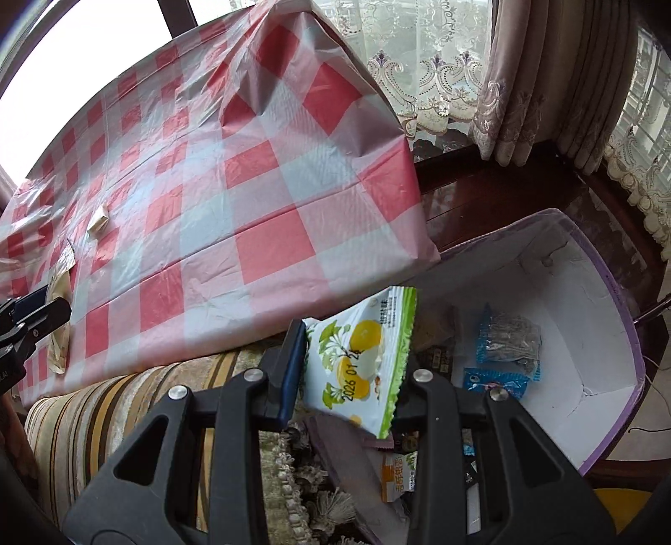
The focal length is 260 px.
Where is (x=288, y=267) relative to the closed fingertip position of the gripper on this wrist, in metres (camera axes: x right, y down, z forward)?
(-0.037, -0.032, 0.049)

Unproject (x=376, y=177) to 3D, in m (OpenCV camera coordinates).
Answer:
(0.030, -0.066, 0.197)

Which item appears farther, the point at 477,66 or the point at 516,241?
the point at 477,66

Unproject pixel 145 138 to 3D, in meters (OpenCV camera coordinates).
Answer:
(-0.352, -0.221, 0.331)

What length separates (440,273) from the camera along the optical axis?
0.722 ft

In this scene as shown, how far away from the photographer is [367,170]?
0.20 meters

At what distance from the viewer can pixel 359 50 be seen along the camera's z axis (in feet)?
2.04

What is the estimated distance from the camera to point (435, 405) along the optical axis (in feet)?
0.21

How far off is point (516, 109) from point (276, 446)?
1.08 meters

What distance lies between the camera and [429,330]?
254mm

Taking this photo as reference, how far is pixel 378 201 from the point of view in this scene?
0.632ft

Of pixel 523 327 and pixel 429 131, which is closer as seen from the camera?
pixel 523 327

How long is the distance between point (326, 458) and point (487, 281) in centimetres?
27.3

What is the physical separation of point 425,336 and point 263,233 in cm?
18.7

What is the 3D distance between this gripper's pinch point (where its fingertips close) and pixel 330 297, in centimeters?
3.9

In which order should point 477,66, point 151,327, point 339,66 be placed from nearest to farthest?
point 151,327 → point 339,66 → point 477,66

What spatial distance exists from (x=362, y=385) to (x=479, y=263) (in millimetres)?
214

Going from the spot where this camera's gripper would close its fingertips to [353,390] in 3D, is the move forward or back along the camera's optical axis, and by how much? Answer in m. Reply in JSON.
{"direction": "back", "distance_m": 0.047}

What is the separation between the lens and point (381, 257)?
17.3 cm

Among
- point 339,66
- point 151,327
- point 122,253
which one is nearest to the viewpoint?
point 151,327

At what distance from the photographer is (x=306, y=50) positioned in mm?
196

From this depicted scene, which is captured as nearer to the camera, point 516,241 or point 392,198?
point 392,198

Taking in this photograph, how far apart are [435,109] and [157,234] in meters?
1.01

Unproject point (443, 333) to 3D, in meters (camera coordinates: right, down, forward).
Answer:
(0.112, 0.079, 0.256)

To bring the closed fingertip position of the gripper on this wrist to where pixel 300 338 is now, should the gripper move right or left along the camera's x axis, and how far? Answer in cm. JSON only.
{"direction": "left", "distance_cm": 1.8}

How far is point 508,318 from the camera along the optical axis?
245 millimetres

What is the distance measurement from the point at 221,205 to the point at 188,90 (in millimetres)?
326
